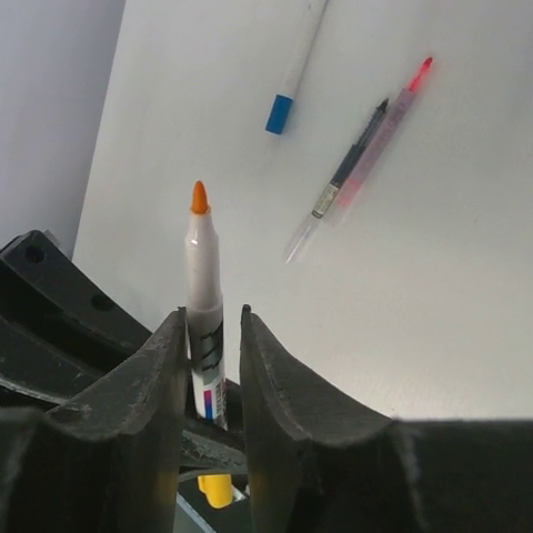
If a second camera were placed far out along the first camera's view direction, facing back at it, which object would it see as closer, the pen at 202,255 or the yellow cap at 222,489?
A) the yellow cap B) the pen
A
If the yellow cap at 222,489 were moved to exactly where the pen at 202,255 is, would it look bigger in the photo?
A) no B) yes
B
